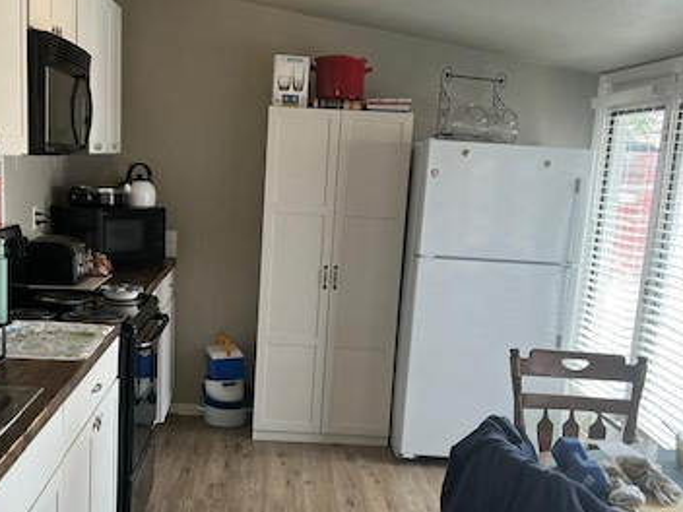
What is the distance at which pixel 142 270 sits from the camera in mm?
4414

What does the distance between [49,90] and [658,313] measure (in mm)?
2706

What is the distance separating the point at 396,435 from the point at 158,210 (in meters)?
1.77

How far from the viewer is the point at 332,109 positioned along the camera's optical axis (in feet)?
14.8

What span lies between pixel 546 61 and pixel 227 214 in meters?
1.97

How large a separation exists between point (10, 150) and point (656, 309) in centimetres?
279

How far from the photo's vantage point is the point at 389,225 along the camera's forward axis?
461 centimetres

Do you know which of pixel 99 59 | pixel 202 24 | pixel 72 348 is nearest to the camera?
pixel 72 348

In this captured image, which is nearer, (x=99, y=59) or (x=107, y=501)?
(x=107, y=501)

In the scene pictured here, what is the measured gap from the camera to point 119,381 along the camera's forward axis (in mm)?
3011

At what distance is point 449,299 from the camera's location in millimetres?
4433

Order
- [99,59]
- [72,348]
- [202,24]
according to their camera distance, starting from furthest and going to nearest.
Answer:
[202,24] → [99,59] → [72,348]

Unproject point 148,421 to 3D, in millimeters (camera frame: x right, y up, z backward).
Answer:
(-787, -675, -3469)

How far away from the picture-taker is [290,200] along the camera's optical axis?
14.9ft

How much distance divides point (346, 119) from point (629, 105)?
4.64 feet

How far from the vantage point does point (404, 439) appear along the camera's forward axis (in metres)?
4.48

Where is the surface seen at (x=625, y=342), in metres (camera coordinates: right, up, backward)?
(1.35, -0.42, -4.23)

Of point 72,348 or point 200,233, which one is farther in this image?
point 200,233

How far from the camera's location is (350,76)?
14.9 ft

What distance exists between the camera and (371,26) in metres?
4.98

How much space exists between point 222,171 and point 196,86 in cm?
50

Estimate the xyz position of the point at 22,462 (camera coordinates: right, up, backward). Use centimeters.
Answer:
(-68, -44, -179)

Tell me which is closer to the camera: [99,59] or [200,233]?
[99,59]
